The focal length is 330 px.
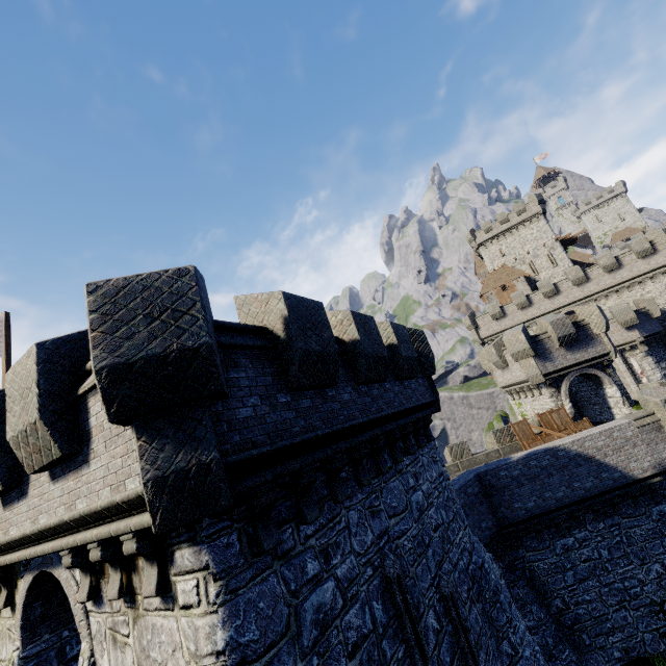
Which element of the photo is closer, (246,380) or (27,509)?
(246,380)

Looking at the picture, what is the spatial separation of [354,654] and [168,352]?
5541 mm

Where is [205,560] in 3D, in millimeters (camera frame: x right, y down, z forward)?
(-1627, 2902, 4250)

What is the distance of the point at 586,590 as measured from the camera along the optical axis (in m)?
15.4

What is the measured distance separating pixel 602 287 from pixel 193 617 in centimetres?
4540

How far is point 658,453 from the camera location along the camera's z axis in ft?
53.7

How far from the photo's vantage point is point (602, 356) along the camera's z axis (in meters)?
21.9

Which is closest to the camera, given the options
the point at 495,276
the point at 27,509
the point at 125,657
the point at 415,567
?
the point at 125,657

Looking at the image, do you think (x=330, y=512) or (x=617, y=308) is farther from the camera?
(x=617, y=308)

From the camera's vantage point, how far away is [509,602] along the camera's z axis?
10398 millimetres

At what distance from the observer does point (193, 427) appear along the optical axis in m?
4.18

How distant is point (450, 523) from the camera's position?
33.3ft

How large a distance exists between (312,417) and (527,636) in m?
10.5

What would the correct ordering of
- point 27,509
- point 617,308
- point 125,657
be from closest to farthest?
point 125,657, point 27,509, point 617,308

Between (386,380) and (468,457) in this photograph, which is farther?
(468,457)

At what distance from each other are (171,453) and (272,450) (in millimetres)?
1431

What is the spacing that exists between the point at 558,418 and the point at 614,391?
4.43 metres

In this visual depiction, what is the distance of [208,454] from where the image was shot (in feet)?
13.5

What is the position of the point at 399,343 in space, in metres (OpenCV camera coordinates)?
(2.02, 0.33, 10.20)

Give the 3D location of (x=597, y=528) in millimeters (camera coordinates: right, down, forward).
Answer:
(12787, 9421, 16078)

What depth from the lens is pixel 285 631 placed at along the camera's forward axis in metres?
4.54

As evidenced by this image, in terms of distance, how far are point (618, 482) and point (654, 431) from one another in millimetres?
3253

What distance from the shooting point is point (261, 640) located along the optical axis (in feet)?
13.9
